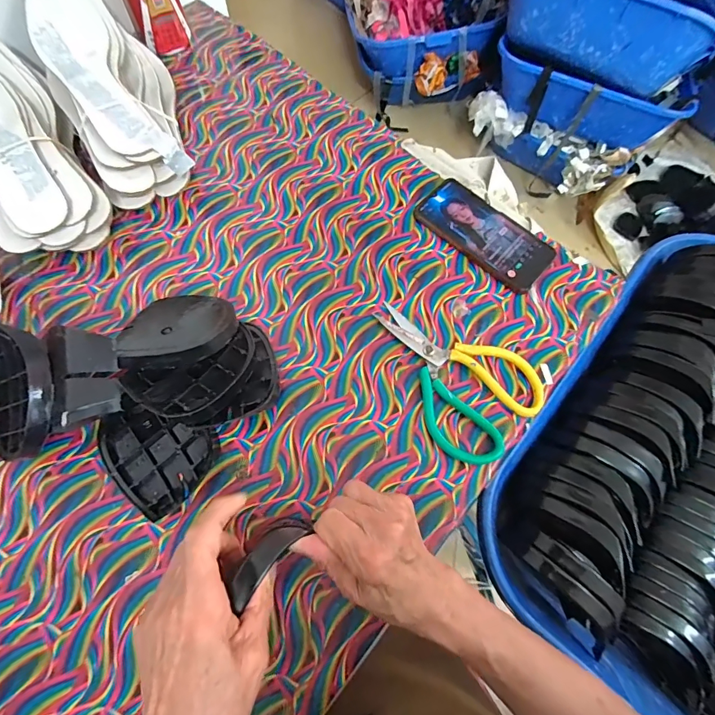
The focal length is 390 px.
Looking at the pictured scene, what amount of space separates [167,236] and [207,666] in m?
0.41

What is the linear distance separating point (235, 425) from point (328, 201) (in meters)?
0.29

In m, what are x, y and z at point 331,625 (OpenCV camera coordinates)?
(-0.021, 0.218, 0.321)

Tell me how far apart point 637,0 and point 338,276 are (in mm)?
1210

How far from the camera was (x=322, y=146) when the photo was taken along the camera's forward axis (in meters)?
0.52

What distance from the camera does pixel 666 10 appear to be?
974 mm

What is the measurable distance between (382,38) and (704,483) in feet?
5.24

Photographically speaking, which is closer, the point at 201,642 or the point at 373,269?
the point at 201,642

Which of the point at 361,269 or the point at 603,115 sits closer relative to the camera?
the point at 361,269

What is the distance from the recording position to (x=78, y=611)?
1.046 ft

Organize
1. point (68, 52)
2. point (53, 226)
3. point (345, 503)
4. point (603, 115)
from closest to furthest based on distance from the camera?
point (345, 503) < point (53, 226) < point (68, 52) < point (603, 115)

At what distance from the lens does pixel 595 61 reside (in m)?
1.14

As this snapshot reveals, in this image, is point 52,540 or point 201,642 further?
point 52,540

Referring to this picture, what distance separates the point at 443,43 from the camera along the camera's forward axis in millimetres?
1318

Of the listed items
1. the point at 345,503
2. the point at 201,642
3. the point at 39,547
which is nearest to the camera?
the point at 201,642

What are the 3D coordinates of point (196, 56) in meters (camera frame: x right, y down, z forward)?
(-0.233, -0.437, 0.571)

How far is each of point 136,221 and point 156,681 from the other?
443mm

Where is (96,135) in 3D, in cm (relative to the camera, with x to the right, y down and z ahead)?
(-28.5, -24.2, 42.9)

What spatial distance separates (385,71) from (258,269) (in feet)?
4.34

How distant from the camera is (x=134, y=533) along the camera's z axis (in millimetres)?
338

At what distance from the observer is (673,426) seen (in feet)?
1.38

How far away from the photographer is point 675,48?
3.339 ft

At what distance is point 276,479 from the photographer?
361 mm
